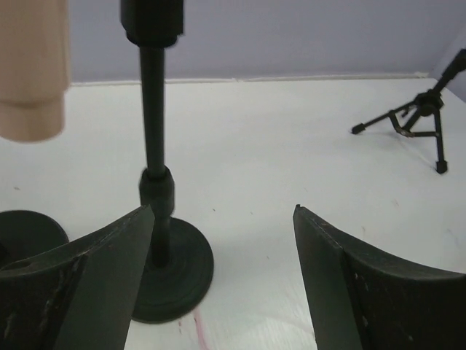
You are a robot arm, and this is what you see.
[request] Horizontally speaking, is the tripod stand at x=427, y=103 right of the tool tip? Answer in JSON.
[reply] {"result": true}
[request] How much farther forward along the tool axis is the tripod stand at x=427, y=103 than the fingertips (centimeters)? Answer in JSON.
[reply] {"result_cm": 29.3}
